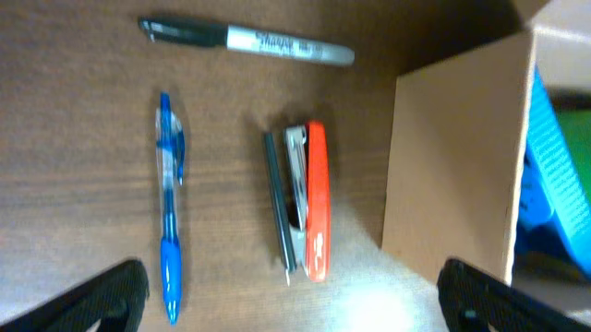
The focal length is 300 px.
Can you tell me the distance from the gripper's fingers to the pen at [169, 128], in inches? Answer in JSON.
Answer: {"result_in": 5.0}
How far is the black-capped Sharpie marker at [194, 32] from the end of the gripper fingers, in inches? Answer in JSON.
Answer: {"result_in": 6.2}
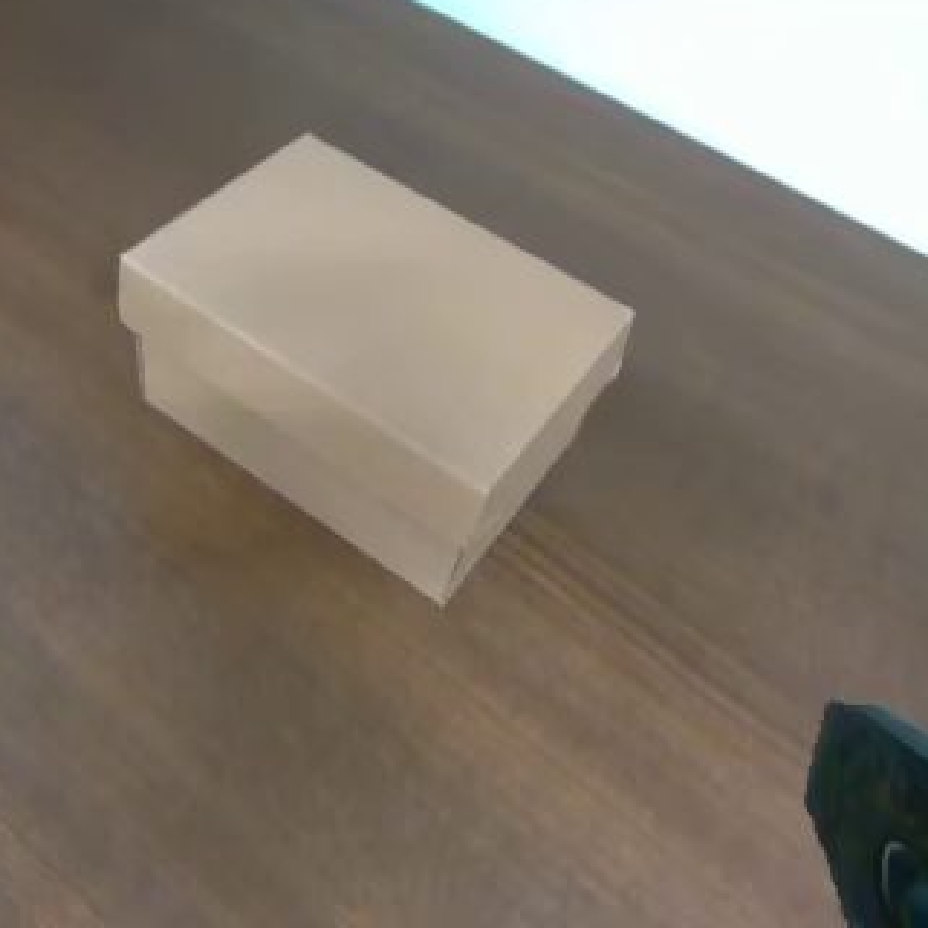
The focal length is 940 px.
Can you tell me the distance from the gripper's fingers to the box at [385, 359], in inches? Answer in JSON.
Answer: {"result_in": 12.2}
